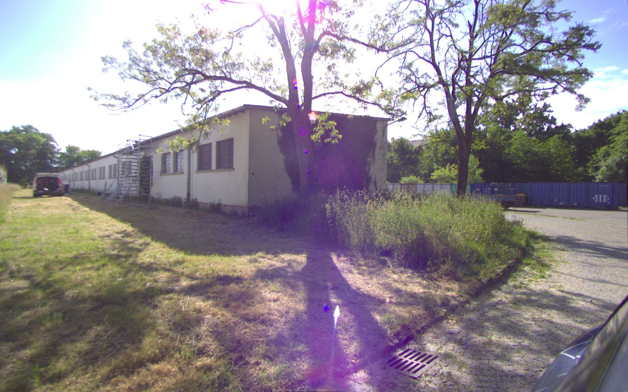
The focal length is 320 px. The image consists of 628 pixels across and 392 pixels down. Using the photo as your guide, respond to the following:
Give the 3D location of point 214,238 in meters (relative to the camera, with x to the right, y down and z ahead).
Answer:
(-2.49, 1.17, 8.45)

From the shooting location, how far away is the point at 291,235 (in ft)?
31.2

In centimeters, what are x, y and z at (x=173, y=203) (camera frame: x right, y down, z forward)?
(-815, 67, 1946)

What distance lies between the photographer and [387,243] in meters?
7.08

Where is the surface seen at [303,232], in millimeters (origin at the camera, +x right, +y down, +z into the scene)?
(-191, 1134, 9468)

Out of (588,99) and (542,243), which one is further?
(588,99)

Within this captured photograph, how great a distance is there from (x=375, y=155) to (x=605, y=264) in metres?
12.8

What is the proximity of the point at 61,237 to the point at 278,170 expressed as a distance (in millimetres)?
8345

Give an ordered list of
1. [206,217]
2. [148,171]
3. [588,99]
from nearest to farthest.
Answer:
[206,217], [588,99], [148,171]

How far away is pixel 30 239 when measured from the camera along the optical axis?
23.2 feet

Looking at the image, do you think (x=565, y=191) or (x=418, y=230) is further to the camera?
(x=565, y=191)

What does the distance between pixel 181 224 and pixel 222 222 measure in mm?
1409

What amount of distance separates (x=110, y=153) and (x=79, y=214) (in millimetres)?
22838

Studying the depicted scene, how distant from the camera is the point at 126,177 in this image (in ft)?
85.4

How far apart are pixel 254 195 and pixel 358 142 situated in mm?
7141

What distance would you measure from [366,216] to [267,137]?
669 centimetres

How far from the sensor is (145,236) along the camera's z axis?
841cm

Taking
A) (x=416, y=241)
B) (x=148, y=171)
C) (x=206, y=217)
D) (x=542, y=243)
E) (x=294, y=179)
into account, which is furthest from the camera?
(x=148, y=171)

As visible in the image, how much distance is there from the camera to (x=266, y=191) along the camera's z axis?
14.1 metres

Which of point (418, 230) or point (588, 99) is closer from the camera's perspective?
point (418, 230)

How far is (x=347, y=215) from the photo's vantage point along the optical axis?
815 centimetres

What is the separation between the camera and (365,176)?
18.5m

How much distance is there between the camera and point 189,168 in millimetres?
18157
